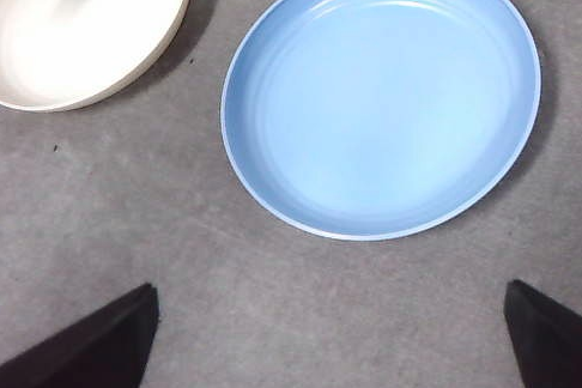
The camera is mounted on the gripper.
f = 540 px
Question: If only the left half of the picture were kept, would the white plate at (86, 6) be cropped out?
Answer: No.

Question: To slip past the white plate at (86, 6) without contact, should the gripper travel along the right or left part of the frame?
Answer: Right.

